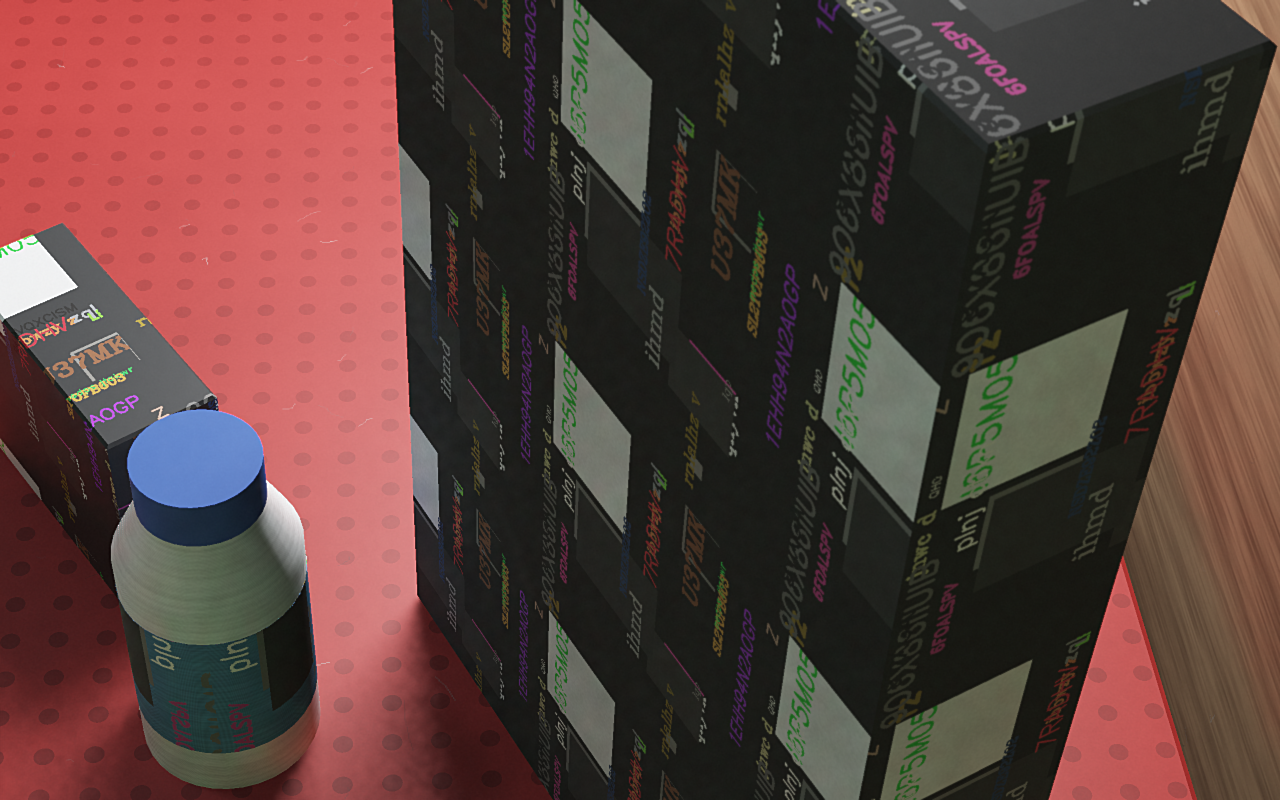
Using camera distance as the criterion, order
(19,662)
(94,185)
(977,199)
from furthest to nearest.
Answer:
1. (94,185)
2. (19,662)
3. (977,199)

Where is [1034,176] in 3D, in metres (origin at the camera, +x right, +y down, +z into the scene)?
(0.053, -0.030, 0.301)

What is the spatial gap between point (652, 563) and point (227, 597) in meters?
0.12

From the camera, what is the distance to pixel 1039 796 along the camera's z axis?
0.44 meters

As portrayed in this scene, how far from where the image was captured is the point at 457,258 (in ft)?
1.58

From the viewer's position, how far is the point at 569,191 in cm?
41.6

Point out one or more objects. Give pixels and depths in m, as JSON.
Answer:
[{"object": "bottle", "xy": [215, 604], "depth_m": 0.506}]

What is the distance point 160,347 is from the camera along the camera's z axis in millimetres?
564

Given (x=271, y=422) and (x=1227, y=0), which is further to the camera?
(x=271, y=422)

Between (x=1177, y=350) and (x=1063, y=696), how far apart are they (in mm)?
88

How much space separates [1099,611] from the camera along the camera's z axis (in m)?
0.40

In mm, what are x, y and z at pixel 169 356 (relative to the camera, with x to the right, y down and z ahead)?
(-118, -11, 561)

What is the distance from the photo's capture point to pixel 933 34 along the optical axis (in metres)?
0.31

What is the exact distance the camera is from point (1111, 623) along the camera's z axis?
0.60 m

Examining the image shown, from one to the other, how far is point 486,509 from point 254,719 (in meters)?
0.08

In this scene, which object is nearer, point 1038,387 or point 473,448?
point 1038,387

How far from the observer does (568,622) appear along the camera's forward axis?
500mm

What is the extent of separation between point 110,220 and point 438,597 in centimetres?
19.5
